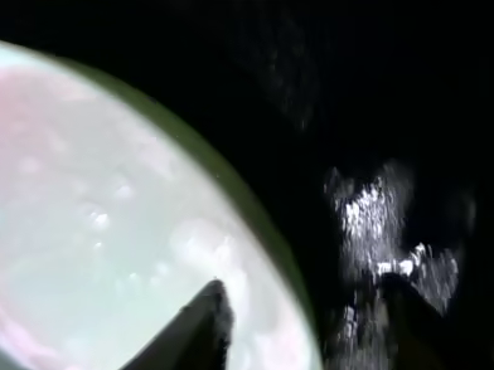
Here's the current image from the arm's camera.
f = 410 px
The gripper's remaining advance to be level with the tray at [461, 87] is 0.014 meters.
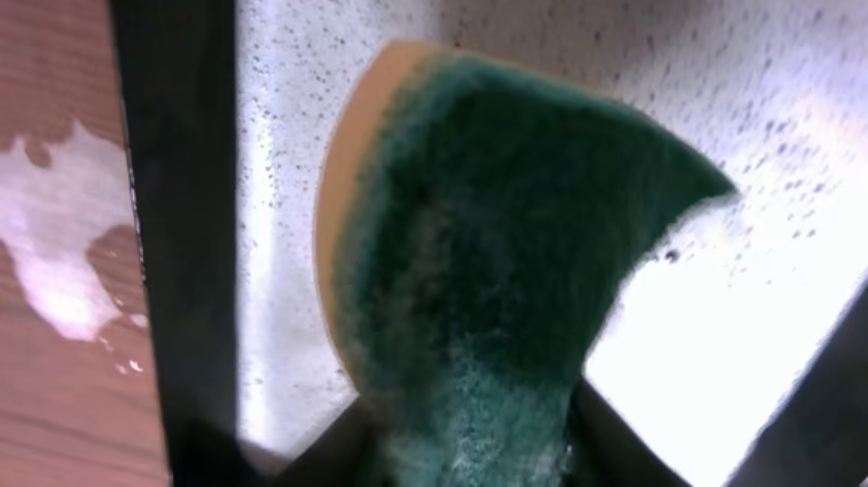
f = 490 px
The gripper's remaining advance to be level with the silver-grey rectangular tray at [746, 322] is 0.043 meters.
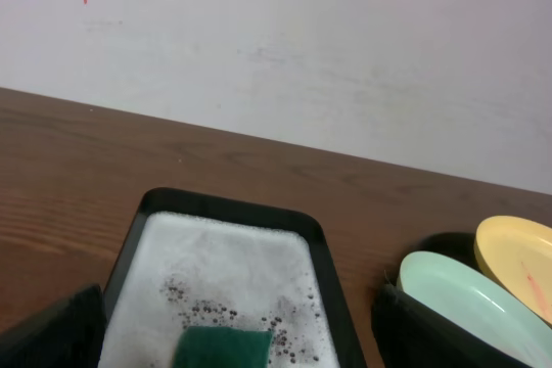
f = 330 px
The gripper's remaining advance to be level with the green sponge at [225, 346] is 0.085 meters.
